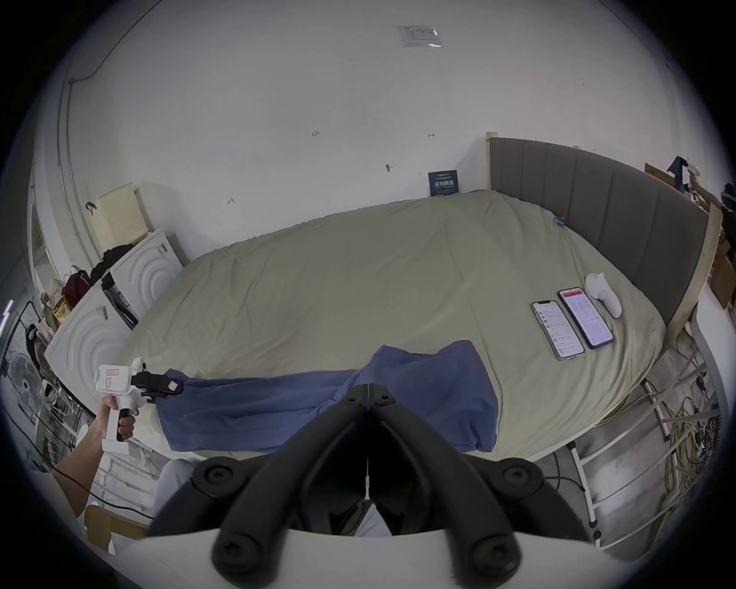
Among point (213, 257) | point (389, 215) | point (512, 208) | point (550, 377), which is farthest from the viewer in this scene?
point (213, 257)

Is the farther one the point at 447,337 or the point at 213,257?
the point at 213,257

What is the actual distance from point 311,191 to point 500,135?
1181mm

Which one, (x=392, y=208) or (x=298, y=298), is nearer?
(x=298, y=298)

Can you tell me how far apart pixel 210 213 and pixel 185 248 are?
433 mm

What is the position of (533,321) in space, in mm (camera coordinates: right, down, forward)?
(323, 53, 343)

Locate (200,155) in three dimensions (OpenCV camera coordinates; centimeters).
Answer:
(-104.9, -87.4, 89.7)

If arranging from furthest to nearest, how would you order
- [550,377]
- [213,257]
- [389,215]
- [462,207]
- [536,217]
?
[213,257] > [389,215] > [462,207] > [536,217] > [550,377]

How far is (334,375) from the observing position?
0.350 meters

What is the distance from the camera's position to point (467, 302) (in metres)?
0.421

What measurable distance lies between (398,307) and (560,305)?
1.196 feet

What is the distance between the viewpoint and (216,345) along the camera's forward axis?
474 millimetres

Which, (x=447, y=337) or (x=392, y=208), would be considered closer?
(x=447, y=337)

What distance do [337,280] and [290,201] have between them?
2.803ft

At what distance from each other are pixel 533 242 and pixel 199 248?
1.936m

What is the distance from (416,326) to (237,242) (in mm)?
1394

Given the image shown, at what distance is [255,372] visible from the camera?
1.273 ft

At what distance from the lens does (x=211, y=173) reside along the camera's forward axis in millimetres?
989

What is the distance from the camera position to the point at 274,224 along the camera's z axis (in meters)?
1.235

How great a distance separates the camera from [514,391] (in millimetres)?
261

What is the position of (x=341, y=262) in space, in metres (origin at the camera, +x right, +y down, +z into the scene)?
(-0.081, -0.099, 0.649)

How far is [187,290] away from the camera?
80.0cm

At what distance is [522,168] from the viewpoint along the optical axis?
2.211 ft
